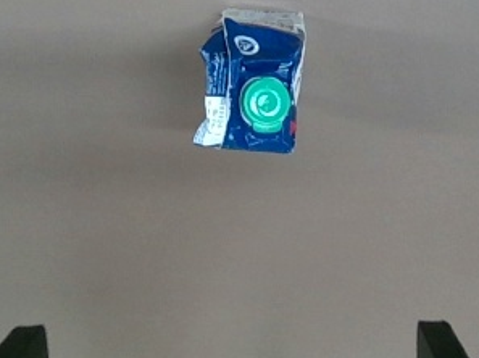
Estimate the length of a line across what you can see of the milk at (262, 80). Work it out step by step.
Real span ≈ 6.0 cm
Edge pixels: (206, 76), (298, 83)
Apparent span = sqrt((298 - 206)^2 + (83 - 76)^2) = 92 px
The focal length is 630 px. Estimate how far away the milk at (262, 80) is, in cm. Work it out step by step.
Distance from the camera = focal length * real span / apparent span = 630 * 6.0 / 92 = 41.1 cm
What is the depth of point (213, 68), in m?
0.393
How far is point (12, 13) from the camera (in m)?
0.589
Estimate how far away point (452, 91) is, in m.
0.597
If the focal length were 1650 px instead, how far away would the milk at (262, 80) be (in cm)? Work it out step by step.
Distance from the camera = focal length * real span / apparent span = 1650 * 6.0 / 92 = 107.6 cm
